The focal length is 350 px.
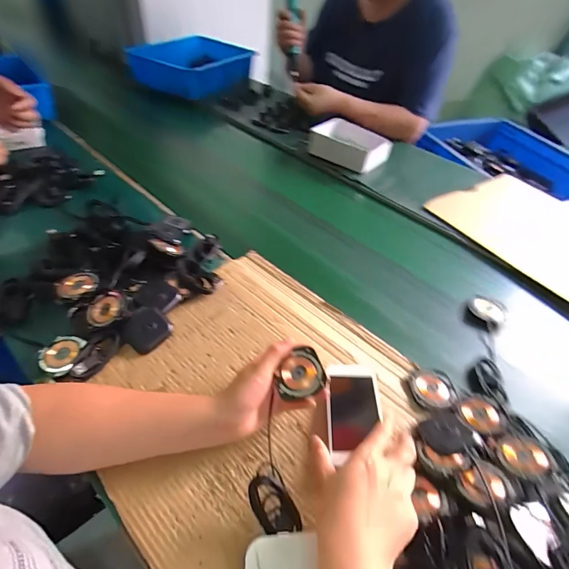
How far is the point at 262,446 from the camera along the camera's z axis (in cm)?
41.8

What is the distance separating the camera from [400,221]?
0.75m

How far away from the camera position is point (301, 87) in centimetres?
103.1

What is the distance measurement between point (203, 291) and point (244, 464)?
0.864 feet

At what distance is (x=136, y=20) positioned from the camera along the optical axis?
4.593ft

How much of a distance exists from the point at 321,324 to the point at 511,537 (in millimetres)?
327

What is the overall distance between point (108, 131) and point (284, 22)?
22.69 inches

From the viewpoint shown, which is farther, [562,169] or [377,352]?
[562,169]

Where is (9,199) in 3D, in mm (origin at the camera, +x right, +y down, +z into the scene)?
(-540, -168, 689)

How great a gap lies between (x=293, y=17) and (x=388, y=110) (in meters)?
0.36

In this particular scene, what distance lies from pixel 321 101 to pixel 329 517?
1058 mm

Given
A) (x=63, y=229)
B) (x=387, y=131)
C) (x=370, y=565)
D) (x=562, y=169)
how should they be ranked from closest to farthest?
(x=370, y=565)
(x=63, y=229)
(x=387, y=131)
(x=562, y=169)

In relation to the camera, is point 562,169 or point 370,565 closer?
point 370,565

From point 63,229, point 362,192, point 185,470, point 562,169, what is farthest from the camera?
point 562,169

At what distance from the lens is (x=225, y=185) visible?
0.86 meters

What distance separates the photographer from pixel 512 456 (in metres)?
0.40

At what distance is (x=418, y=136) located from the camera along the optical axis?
1.09 m

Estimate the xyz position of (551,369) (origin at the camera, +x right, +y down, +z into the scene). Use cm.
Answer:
(52.5, 16.7, 69.0)

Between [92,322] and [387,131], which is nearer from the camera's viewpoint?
[92,322]

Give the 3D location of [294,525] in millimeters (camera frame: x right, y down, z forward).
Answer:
(10, 236, 344)

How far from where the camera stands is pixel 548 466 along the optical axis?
38.9 cm

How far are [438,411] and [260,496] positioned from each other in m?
0.25

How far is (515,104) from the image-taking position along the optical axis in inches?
62.40
